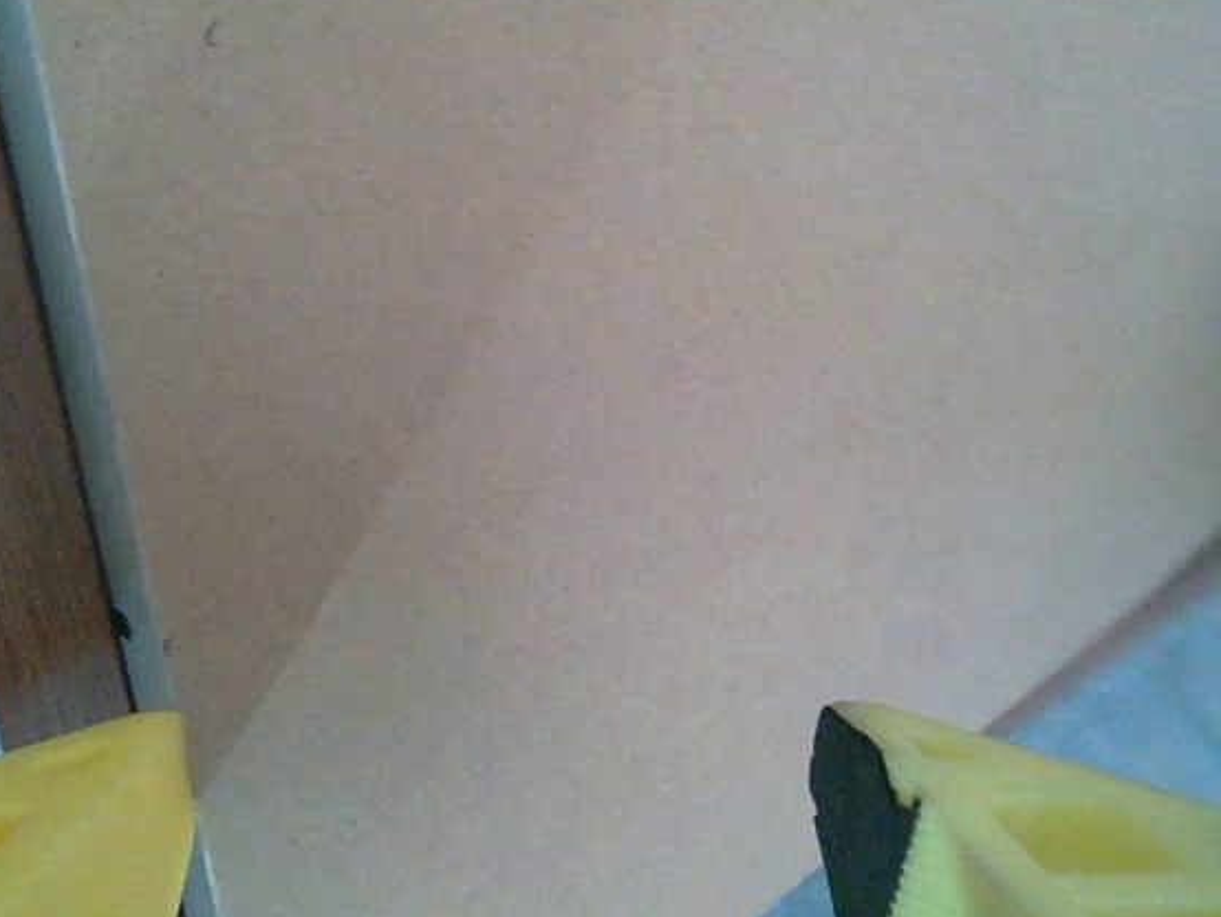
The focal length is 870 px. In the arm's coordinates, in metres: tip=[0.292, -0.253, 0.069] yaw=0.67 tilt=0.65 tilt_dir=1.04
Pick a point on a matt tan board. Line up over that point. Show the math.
Matt tan board: pixel (532, 565)
Going straight down, the gripper lands at: (374, 633)
Gap right in the image ~ 0.029 m
Gap up in the image ~ 0.003 m
Image right, in the arm's axes = (cos(yaw), sin(yaw)) = (cos(0.67), sin(0.67)) = (0.784, 0.621)
Image up, in the arm's axes = (-sin(yaw), cos(yaw)) = (-0.621, 0.784)
Move = gap right * image right + gap up * image up = 0.029 * (0.784, 0.621) + 0.003 * (-0.621, 0.784) = (0.021, 0.020) m
New position = tip + move = (0.292, -0.253) + (0.021, 0.020) = (0.313, -0.233) m
Length of the move = sqrt(0.021**2 + 0.020**2) = 0.029 m
Already lined up (within 0.02 m)? 0.029 >= 0.02, so no
